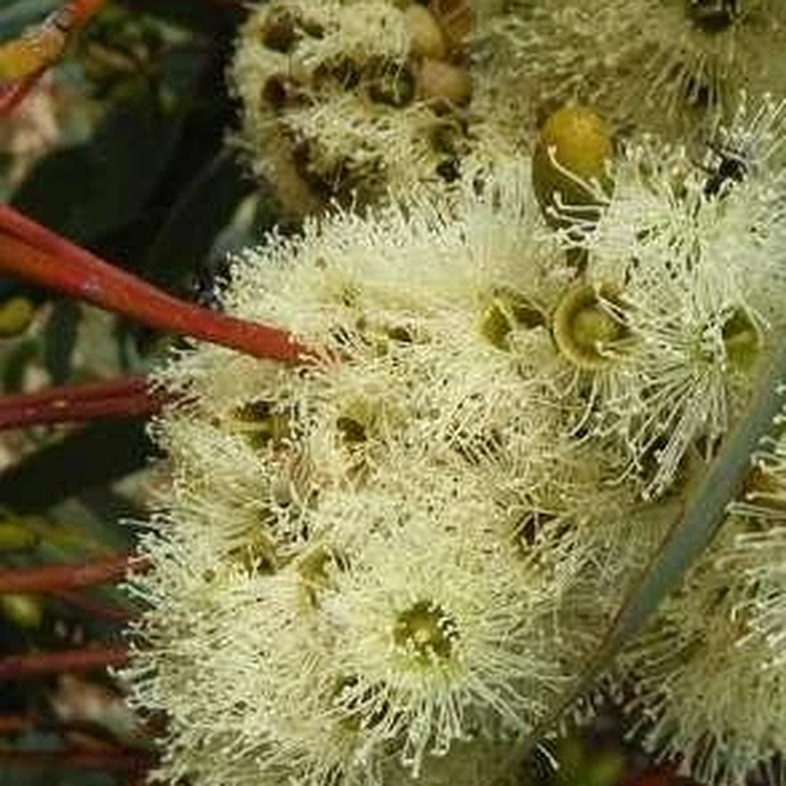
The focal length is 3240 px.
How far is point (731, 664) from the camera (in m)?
0.34
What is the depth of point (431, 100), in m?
0.40
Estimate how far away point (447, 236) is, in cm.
35.1
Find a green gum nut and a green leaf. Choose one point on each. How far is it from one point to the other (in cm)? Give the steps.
Green gum nut: pixel (573, 159), depth ≈ 33.7 cm
Green leaf: pixel (771, 378), depth ≈ 31.0 cm
Gap in the image plane ≈ 3.0 cm
Depth gap = 33.7 - 31.0 = 2.7 cm
Total distance = sqrt(gap in the image plane^2 + depth gap^2) = sqrt(3.0^2 + 2.7^2) = 4.0 cm
